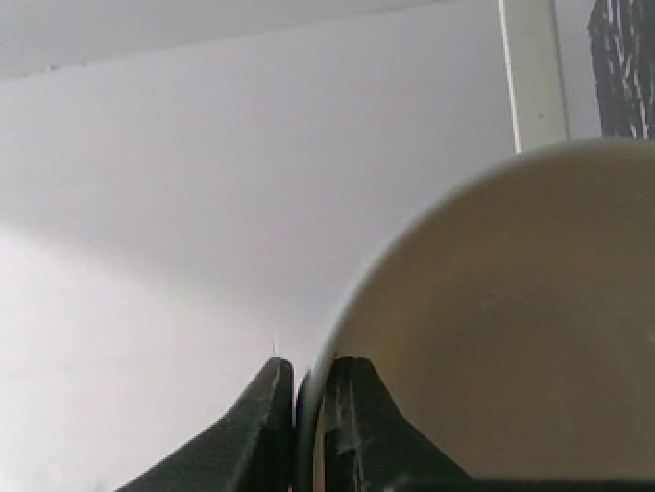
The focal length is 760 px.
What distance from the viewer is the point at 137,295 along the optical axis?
75.6cm

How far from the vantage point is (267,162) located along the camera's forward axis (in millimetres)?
729

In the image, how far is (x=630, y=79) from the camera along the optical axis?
52.5 centimetres

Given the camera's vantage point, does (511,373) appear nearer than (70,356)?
Yes

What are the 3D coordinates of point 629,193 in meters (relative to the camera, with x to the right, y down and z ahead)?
(0.061, -0.011, 0.151)

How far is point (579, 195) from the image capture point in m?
0.151

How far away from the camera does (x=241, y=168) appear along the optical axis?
73.4cm

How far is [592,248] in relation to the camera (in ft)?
0.538

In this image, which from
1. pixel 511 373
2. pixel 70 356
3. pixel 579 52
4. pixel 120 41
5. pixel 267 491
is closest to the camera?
pixel 267 491

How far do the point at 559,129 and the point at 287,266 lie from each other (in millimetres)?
540

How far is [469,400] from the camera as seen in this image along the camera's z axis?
17.6cm

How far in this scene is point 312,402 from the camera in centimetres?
13.2

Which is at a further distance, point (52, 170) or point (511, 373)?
point (52, 170)

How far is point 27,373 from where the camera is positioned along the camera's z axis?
78.1cm

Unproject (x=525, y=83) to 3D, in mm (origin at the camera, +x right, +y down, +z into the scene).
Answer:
(52, -43, 200)

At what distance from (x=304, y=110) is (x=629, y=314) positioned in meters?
0.574

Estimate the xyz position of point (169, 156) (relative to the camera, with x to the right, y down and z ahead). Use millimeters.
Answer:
(-153, -86, 748)

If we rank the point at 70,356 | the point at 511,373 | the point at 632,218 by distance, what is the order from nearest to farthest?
the point at 632,218, the point at 511,373, the point at 70,356

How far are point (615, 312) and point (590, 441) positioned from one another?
3.2cm

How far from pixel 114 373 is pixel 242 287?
6.37 inches

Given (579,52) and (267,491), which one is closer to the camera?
(267,491)

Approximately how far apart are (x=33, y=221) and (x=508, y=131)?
47.6 cm

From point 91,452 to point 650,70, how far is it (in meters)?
0.623
